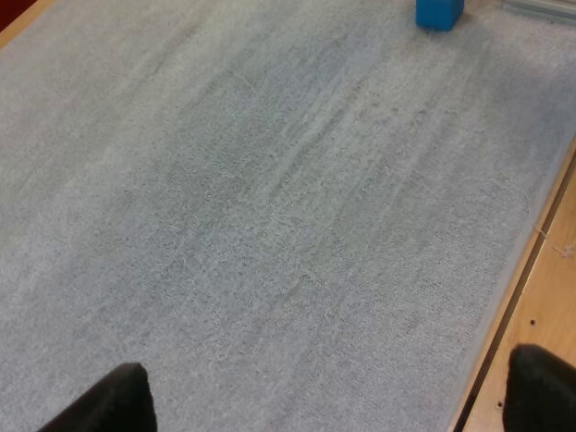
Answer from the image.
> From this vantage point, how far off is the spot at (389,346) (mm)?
Looks like 421 millimeters.
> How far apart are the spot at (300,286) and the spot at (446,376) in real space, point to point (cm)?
Around 13.2 centimeters, point to point.
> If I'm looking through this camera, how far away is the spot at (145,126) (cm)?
Approximately 60.2 centimeters.
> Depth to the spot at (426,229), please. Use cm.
I'd say 47.3 centimeters.
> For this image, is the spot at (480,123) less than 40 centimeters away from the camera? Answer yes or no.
no
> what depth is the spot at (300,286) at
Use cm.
Approximately 46.3 centimeters.
